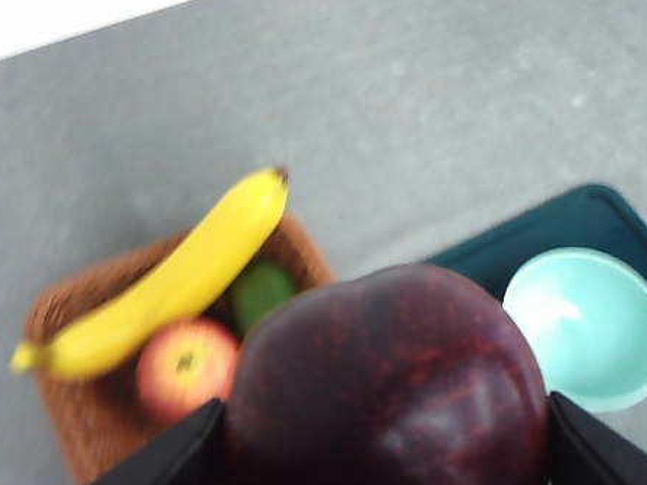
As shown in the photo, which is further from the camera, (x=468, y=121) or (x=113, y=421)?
(x=468, y=121)

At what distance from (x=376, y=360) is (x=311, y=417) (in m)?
0.012

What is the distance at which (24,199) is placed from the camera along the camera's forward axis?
0.570 m

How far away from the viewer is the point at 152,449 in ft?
0.338

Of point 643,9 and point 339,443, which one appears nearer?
point 339,443

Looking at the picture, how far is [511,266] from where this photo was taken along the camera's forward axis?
0.542 metres

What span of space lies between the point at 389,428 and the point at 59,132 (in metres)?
0.575

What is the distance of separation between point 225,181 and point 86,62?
0.610 feet

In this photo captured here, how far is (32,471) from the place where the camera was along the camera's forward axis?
46.6cm

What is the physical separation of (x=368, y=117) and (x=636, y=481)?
55.1cm

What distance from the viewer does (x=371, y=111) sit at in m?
0.618

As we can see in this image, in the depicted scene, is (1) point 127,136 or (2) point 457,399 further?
(1) point 127,136

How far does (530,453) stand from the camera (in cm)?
9.8

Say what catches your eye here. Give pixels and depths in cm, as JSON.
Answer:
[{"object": "wicker basket", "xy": [78, 422], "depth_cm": 42.3}, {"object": "green bowl", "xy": [589, 329], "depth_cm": 50.4}, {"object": "glossy dark maroon plum", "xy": [389, 425], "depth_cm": 9.3}]

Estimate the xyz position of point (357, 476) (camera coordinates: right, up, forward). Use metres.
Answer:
(0.005, -0.033, 0.092)

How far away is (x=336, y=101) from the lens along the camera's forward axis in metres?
0.623

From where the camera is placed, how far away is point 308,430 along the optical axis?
0.096m

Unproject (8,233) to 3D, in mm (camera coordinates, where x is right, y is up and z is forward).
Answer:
(-248, 7, 555)
